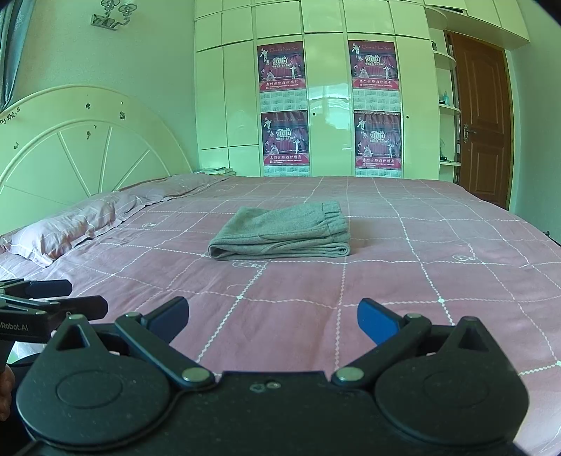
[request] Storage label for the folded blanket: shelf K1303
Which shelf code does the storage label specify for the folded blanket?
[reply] The storage label specifies shelf K1303.
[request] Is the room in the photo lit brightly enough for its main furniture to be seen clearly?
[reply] Yes, the room is lit well enough for its main furniture to be seen clearly.
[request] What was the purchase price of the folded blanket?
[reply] The price of the folded blanket cannot be determined from the photo.
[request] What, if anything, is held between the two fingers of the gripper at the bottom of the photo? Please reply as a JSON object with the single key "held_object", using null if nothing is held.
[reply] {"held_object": null}
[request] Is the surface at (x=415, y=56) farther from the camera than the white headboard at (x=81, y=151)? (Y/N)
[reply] Y
